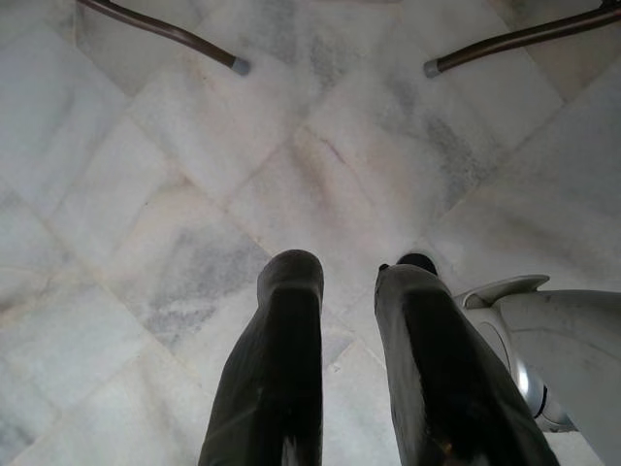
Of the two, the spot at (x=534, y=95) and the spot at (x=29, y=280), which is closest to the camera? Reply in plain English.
The closer one is the spot at (x=534, y=95).
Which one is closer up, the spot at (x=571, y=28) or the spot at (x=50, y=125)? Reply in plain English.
Closer: the spot at (x=571, y=28)
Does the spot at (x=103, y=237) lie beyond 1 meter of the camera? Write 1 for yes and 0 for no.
0
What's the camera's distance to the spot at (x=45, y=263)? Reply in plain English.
It's 0.728 meters away.
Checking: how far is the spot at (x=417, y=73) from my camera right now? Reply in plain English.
That's 0.640 meters.
